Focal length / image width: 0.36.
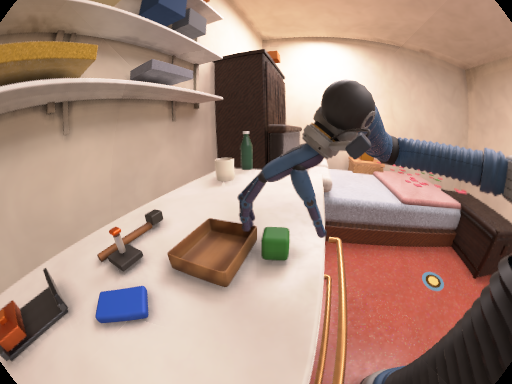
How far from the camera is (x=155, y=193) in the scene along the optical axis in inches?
44.68

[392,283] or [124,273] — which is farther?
[392,283]

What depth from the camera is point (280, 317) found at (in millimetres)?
208

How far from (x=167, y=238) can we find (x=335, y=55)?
367.6 cm

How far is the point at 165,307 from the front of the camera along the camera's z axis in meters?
0.213

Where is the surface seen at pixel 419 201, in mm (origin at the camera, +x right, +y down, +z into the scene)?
(1678, 97, 1374)

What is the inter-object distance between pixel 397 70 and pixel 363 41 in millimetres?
814

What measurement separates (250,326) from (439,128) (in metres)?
4.282

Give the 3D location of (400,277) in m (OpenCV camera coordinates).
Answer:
(1.234, 0.730, 1.120)

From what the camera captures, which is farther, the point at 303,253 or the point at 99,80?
the point at 99,80

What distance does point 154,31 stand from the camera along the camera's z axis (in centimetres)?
62.9

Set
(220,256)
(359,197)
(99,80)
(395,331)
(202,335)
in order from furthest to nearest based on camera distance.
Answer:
(359,197) → (395,331) → (99,80) → (220,256) → (202,335)

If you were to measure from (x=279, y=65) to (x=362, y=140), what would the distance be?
355.8 centimetres

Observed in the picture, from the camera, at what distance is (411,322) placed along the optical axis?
702 mm

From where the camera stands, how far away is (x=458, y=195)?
4.417 feet

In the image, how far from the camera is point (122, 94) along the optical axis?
0.685 metres

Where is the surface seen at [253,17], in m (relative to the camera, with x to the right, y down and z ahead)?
(-0.038, -2.652, 1.922)

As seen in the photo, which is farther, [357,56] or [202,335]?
[357,56]

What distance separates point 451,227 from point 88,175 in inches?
124.76

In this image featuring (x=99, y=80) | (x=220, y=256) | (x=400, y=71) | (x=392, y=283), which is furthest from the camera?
(x=400, y=71)

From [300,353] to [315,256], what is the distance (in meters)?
0.197

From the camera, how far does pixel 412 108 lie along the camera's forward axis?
2279mm

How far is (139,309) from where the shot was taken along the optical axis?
0.602 ft
